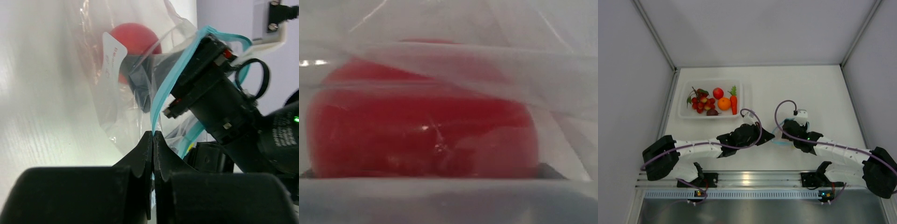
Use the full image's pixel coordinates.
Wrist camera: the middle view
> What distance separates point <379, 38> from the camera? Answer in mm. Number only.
188
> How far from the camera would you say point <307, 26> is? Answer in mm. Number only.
190
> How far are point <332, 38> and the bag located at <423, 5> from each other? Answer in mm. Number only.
44
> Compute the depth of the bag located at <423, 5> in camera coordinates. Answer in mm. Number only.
188
